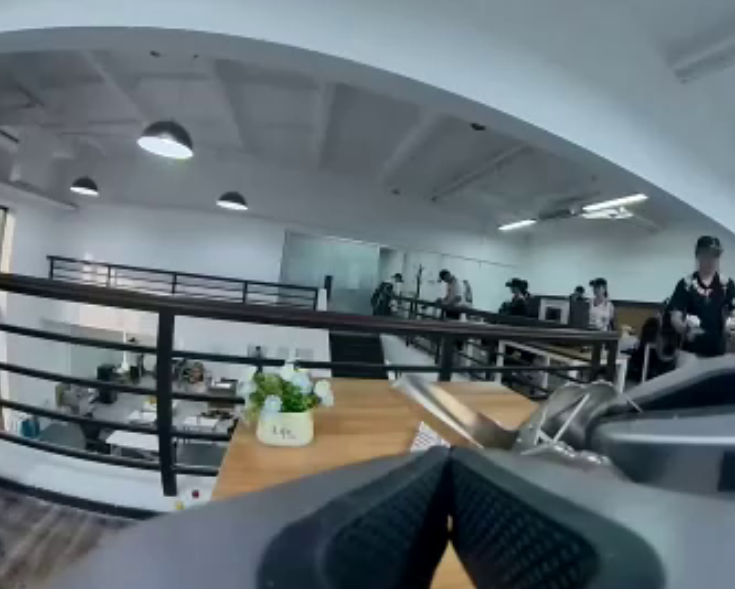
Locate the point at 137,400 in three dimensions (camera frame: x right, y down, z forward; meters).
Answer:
(-3.353, 1.512, 4.447)

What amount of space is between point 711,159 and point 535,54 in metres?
2.25

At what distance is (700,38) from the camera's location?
1417mm

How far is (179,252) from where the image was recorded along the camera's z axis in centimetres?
586.2

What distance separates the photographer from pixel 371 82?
4.775ft

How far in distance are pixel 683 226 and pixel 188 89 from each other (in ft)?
24.18

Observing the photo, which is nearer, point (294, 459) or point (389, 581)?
point (389, 581)

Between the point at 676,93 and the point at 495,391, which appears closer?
the point at 495,391

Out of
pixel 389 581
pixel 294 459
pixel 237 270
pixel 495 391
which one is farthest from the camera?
pixel 237 270

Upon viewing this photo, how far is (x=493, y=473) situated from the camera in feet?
0.28

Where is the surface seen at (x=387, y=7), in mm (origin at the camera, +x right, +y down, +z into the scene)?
(33, -1414, 1337)

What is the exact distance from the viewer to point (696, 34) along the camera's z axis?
140.9cm

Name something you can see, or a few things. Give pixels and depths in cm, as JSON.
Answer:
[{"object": "table", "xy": [321, 429], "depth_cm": 80.6}]

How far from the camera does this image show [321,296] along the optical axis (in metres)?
6.32

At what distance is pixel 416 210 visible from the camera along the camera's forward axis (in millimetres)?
6090

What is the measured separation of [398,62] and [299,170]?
16.430 feet

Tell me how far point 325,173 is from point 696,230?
6.38 metres

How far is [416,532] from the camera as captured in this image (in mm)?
86
